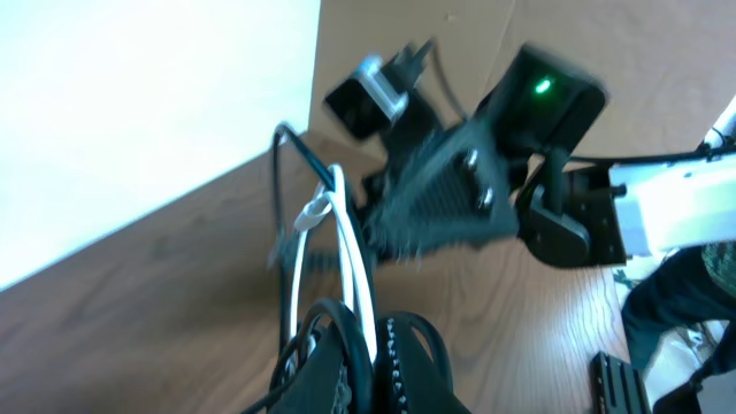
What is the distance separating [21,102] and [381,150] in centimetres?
69.6

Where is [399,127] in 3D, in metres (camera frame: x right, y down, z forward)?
(0.019, -0.052, 0.241)

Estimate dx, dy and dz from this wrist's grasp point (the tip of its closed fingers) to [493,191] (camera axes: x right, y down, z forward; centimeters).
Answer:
(6.4, -4.2, 9.5)

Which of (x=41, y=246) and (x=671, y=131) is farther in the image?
(x=671, y=131)

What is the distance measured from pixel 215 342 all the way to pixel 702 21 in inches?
34.93

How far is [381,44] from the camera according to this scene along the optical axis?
83.1cm

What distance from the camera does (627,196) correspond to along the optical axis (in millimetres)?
244

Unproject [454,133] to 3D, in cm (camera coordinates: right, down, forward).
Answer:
(4.3, -3.8, 19.1)

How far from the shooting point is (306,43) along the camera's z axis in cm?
85.0

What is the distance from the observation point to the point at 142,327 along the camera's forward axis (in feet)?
1.50

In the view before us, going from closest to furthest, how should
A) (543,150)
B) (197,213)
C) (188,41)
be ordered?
(543,150) → (188,41) → (197,213)

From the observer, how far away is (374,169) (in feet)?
3.01

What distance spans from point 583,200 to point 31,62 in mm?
548

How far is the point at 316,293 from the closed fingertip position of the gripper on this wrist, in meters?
0.48

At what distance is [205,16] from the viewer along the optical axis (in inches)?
22.43

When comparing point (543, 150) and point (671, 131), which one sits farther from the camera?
point (671, 131)

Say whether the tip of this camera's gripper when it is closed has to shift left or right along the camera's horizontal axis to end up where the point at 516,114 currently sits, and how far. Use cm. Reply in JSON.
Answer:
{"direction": "right", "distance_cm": 9.7}

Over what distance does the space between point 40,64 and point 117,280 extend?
0.897 feet

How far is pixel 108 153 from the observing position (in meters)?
0.52

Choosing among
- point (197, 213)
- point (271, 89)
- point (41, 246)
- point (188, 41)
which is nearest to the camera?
point (41, 246)

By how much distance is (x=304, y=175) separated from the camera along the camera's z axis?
82.8 cm

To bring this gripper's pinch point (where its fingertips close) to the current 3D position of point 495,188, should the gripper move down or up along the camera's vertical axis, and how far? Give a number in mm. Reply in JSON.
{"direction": "up", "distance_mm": 44}

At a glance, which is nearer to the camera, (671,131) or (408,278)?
(408,278)

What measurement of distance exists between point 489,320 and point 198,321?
428 mm

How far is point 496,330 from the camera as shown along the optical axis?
578 mm

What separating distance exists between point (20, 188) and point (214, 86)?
31.7 cm

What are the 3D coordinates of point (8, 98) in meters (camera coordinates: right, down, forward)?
(-0.380, -0.114, 0.388)
